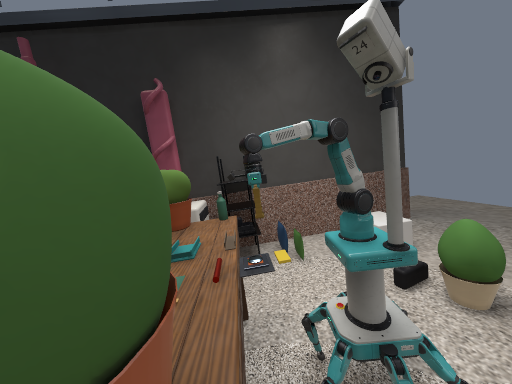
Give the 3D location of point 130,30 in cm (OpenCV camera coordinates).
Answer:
(-175.7, -226.1, 266.3)

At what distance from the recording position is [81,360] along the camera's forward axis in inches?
4.70

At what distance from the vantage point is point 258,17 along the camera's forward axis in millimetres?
2816

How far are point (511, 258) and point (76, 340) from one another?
325.2 cm

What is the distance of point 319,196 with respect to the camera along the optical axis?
314.5 cm

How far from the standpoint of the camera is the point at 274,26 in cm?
285.3

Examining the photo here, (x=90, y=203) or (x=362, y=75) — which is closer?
(x=90, y=203)

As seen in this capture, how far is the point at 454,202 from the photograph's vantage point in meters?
3.89

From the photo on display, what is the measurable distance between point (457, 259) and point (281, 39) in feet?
10.99

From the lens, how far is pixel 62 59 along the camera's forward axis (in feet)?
8.58

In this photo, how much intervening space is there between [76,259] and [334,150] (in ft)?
2.88

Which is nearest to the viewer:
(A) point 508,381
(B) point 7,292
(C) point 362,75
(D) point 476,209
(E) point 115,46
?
(B) point 7,292

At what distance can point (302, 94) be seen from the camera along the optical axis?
9.845 feet

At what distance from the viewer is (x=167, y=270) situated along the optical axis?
0.20 metres

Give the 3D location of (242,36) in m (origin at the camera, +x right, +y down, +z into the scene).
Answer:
(-0.200, -2.307, 2.821)

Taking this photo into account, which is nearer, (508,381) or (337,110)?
(508,381)

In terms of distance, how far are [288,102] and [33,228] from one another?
3.28 m

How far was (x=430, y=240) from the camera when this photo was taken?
247.7 centimetres

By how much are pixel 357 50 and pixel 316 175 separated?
103.86 inches

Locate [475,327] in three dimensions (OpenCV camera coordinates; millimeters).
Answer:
(1447, 893, 1253)

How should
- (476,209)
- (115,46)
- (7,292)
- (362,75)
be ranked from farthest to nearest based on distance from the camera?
(476,209)
(115,46)
(362,75)
(7,292)

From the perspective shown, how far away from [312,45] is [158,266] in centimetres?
374.1

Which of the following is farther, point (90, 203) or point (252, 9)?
point (252, 9)
